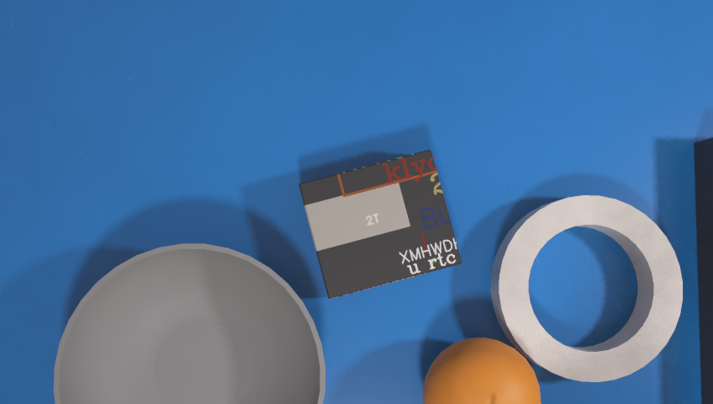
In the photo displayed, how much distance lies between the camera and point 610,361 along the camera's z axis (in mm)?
443

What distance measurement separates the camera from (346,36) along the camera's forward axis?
18.87 inches

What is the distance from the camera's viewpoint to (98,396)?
1.441 feet

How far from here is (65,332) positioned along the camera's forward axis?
16.36 inches

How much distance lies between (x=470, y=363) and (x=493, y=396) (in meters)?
0.02

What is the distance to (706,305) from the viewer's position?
460 millimetres

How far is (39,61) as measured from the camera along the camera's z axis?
473 mm

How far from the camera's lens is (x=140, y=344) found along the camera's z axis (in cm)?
45.6

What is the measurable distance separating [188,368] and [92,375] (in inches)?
2.18

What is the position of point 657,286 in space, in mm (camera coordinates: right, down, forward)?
(181, 51, 447)

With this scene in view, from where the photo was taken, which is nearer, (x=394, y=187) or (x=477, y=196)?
(x=394, y=187)

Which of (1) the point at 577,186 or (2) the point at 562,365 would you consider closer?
(2) the point at 562,365

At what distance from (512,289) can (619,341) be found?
7.4 cm

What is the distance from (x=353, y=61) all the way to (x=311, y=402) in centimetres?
21.3

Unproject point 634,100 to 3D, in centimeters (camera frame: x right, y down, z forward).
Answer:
(18.0, -6.6, 48.1)

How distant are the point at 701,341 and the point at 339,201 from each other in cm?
24.4

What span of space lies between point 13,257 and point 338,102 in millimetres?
225

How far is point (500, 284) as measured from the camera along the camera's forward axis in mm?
445

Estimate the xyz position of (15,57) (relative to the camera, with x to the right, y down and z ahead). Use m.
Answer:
(-0.217, -0.092, 0.473)

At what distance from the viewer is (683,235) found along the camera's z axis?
0.47 meters
